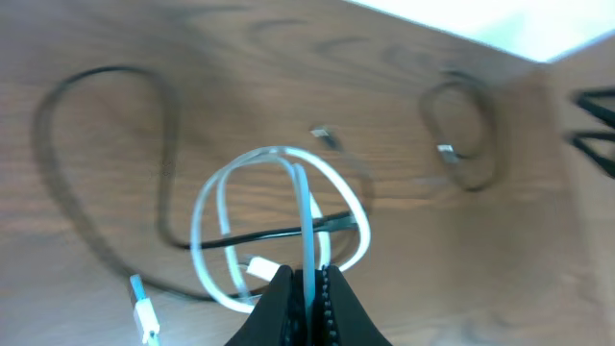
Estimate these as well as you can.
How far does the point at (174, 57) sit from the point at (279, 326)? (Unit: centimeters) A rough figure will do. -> 37 centimeters
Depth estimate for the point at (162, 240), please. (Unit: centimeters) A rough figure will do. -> 31 centimeters
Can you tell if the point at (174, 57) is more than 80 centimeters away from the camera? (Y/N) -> N
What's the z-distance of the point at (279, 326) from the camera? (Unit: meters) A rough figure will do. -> 0.06 meters
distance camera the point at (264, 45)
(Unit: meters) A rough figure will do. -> 0.42 meters
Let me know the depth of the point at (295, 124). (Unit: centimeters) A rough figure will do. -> 41 centimeters
